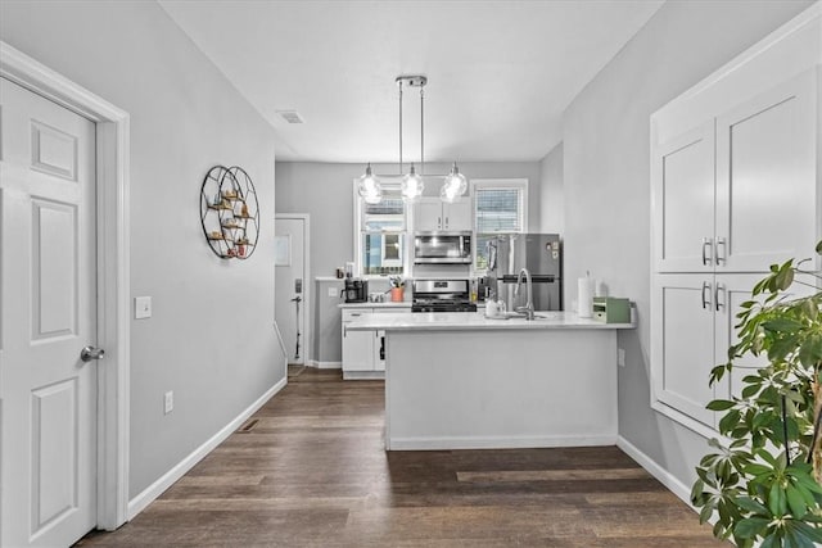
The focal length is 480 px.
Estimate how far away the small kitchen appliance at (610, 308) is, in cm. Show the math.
Endpoints: (592, 310), (631, 310)
Actual size ≈ 25.7 cm
Size in pixels = 631 − 592 = 39 px
Depth = focal length × actual size ÷ size in pixels = 480 × 25.7 ÷ 39 = 316.3 cm
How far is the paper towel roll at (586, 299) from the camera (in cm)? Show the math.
Endpoints: (586, 275), (585, 318)
Actual size ≈ 32.8 cm
Size in pixels = √((586 − 585)² + (318 − 275)²) = 43 px
Depth = focal length × actual size ÷ size in pixels = 480 × 32.8 ÷ 43 = 366.1 cm
